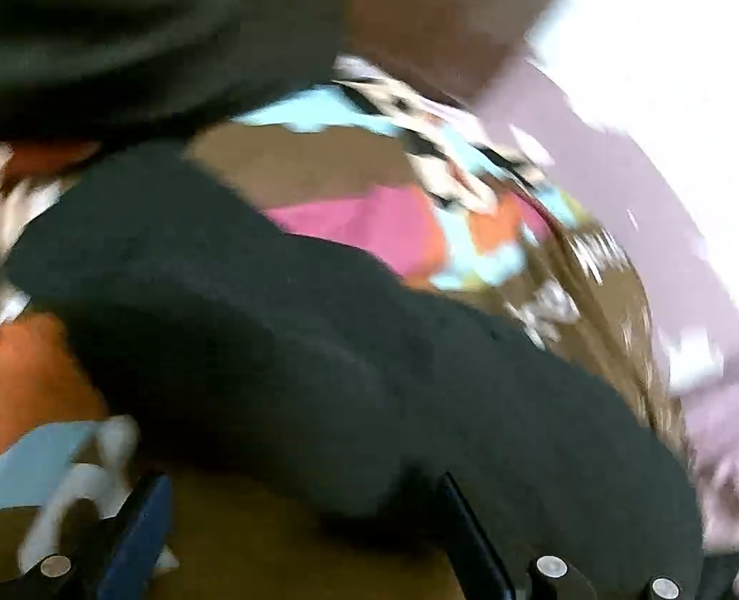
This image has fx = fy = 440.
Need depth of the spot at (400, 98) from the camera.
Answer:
47.1 centimetres
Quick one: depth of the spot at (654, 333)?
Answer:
97.6 centimetres
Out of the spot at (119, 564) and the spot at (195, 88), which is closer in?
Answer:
the spot at (119, 564)
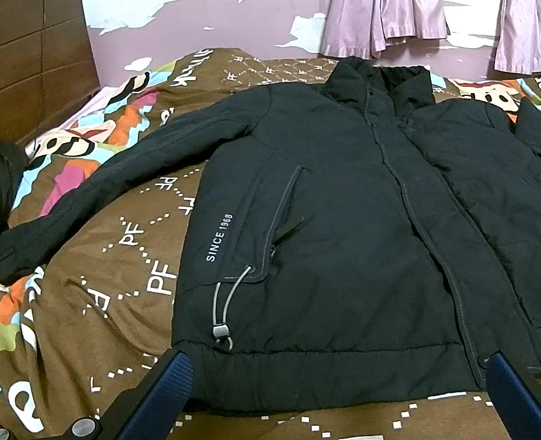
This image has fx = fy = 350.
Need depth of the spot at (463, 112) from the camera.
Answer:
53.5 centimetres
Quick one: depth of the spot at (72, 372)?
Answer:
21.5 centimetres
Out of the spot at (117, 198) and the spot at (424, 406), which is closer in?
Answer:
the spot at (424, 406)
